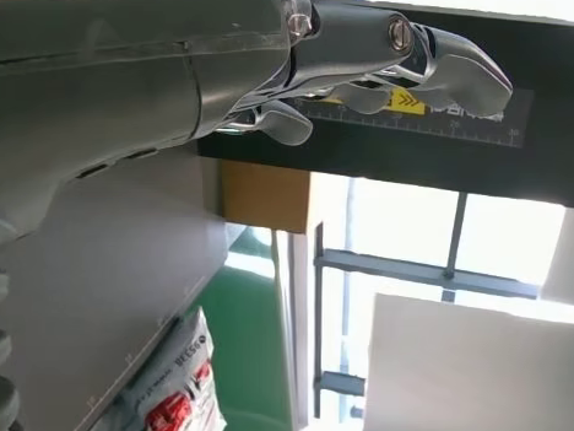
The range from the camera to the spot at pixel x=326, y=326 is 292.5 cm.
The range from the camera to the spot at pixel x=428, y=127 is 41.1 cm.
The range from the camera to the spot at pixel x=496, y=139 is 39.8 cm.
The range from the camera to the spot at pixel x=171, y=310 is 47.7 cm.
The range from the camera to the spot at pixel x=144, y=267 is 42.5 cm.
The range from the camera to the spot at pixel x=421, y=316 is 256.3 cm.
